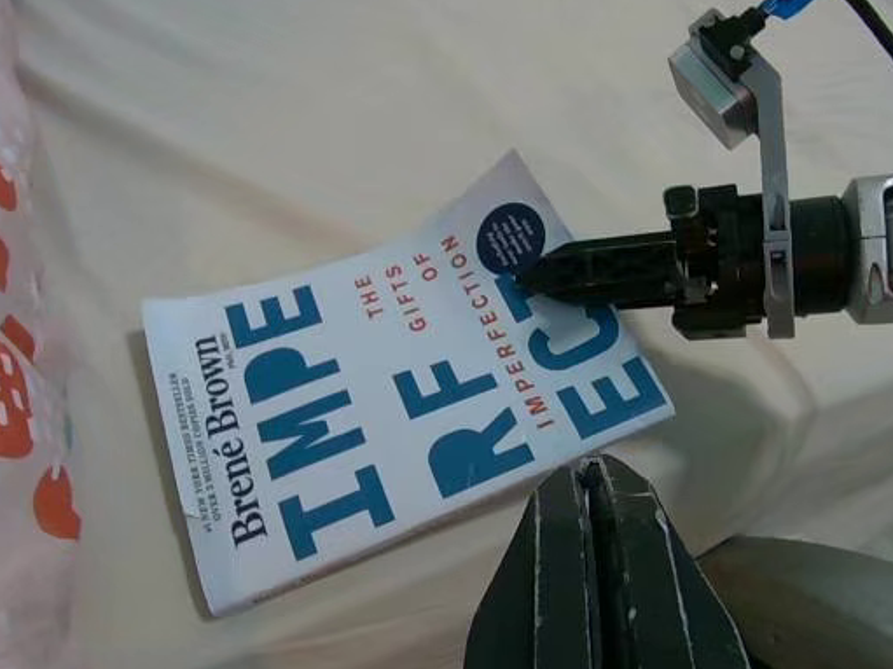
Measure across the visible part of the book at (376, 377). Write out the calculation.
Real size ≈ 17.1 cm
Edges: (172, 464), (553, 302)
Size in pixels = sqrt((553 - 172)^2 + (464 - 302)^2) = 414 px
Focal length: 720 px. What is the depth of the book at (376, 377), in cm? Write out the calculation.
Depth = focal length * real size / size in pixels = 720 * 17.1 / 414 = 29.7 cm
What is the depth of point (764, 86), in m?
0.280
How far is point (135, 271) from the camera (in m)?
0.335
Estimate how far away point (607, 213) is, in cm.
42.4
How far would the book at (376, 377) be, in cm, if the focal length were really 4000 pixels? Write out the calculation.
Depth = focal length * real size / size in pixels = 4000 * 17.1 / 414 = 165.2 cm
